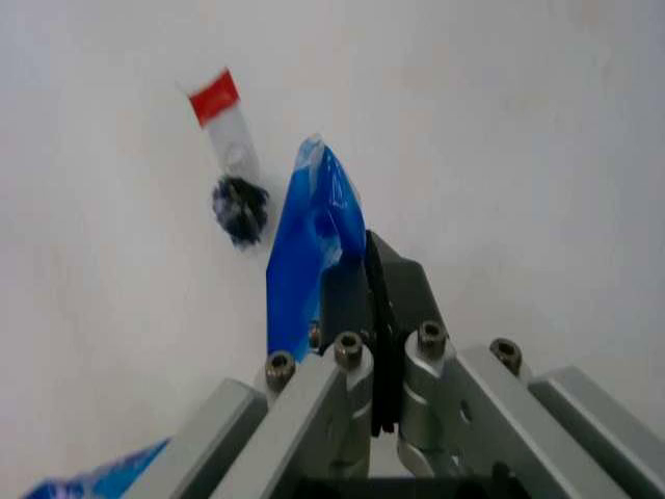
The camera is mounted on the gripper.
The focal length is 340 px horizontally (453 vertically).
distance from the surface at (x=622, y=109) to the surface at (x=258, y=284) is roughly 35 centimeters
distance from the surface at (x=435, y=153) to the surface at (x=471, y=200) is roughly 5 centimeters
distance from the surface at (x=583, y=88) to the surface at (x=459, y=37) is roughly 10 centimeters
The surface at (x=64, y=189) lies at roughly 38 centimeters from the camera.
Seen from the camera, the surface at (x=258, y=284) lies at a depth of 37 centimeters.
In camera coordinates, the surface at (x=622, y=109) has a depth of 26 centimeters.
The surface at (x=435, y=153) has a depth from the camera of 30 centimeters.
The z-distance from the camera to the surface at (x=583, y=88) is 26 centimeters.
